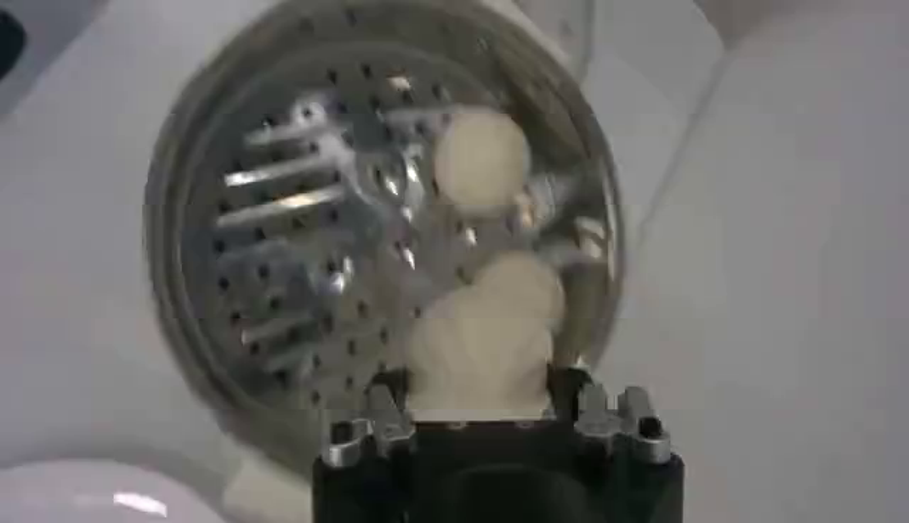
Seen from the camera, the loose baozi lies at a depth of 31.5 cm.
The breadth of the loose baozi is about 6.9 cm.
